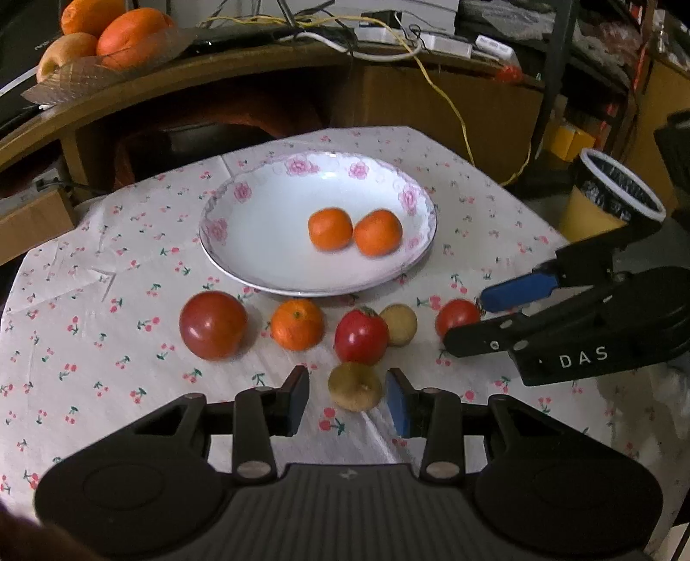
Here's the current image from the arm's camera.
The camera sees the white glazed plate at x=242, y=241 at a depth of 245mm.
The dimpled mandarin at x=298, y=324 appears at a camera distance of 186mm.
The 3D distance between the large smooth tomato at x=213, y=324 and the shiny red tomato at x=361, y=334 comes to 83mm.
The shiny red tomato at x=361, y=334 is at a depth of 175mm.
The camera sees the spot at x=509, y=203 at a depth of 319mm.
